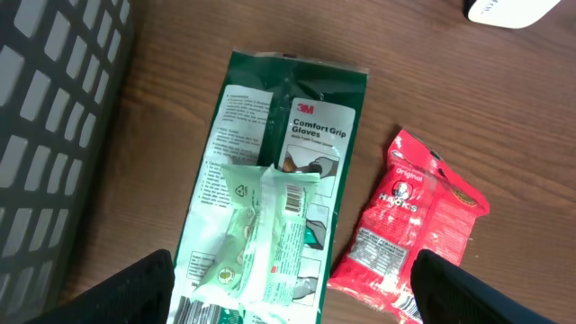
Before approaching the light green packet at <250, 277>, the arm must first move 2.9cm to the left and 10.0cm down.
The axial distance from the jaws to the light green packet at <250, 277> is 8.6cm.
